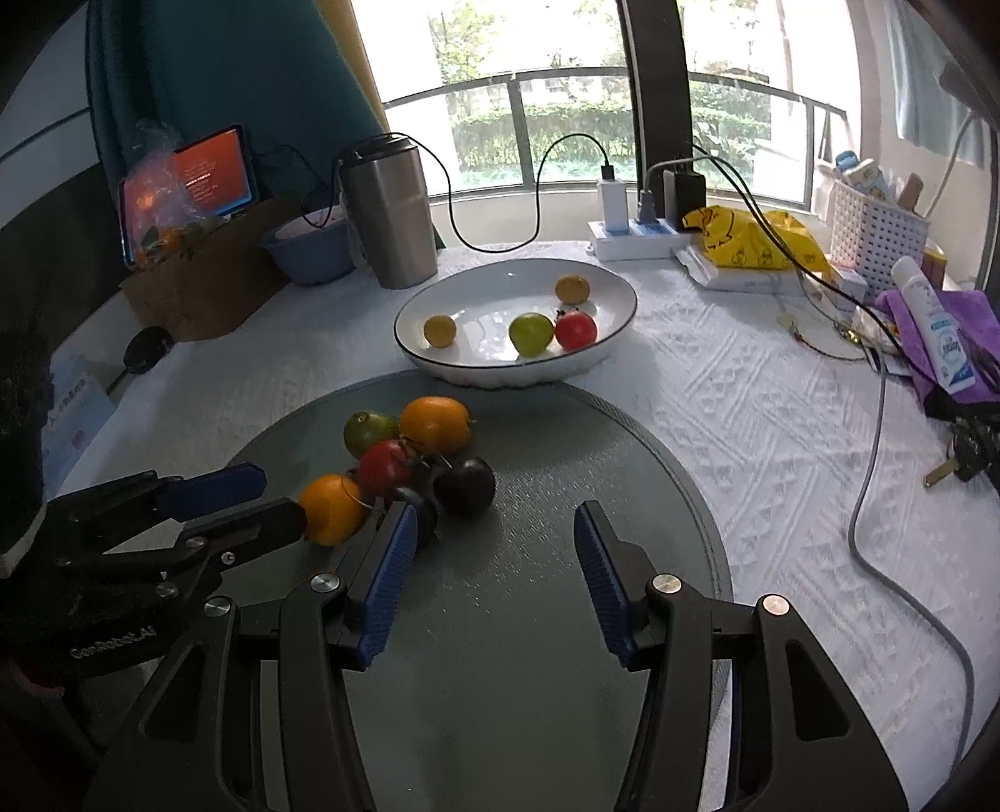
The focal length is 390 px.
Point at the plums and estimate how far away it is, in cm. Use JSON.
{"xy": [464, 486], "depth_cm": 16.8}
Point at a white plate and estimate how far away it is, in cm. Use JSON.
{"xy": [494, 369], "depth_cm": 20.8}
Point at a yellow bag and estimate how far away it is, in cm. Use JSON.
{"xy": [750, 241], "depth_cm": 26.2}
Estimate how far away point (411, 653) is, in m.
0.131
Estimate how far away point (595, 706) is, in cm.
10.4
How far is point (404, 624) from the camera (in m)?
0.141
